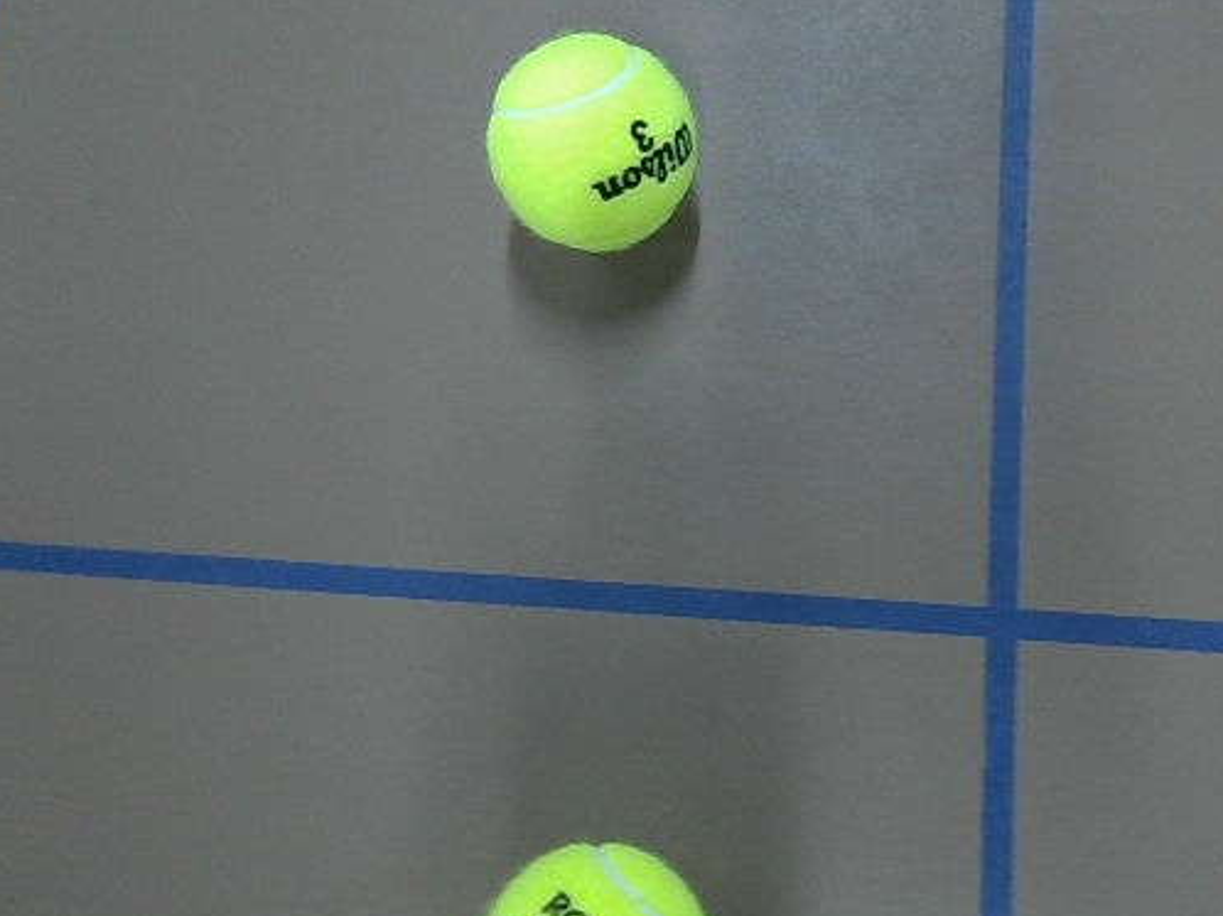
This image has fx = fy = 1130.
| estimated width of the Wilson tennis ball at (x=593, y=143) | 0.066 m. |
